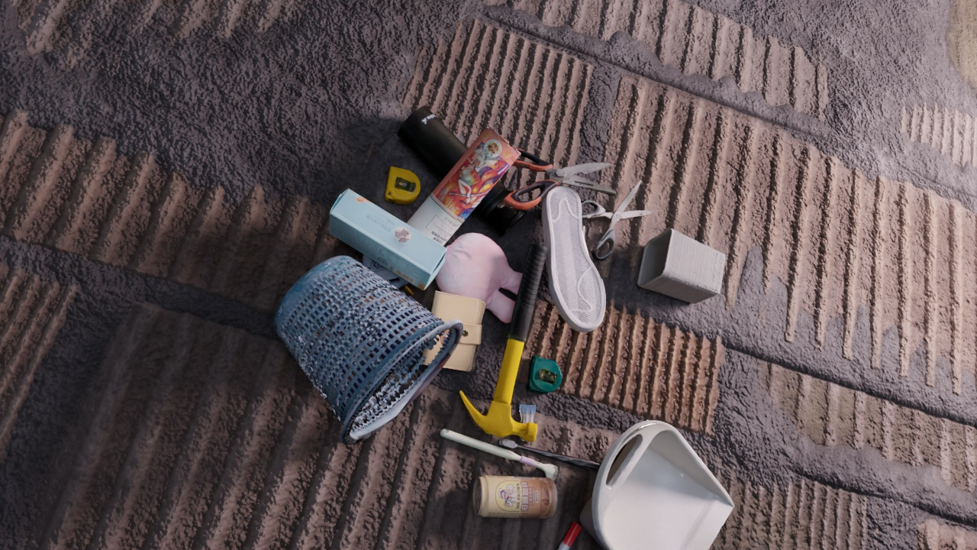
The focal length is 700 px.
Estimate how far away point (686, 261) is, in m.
1.149
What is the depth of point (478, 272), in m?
1.089
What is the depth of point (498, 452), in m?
1.051
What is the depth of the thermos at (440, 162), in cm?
116.4
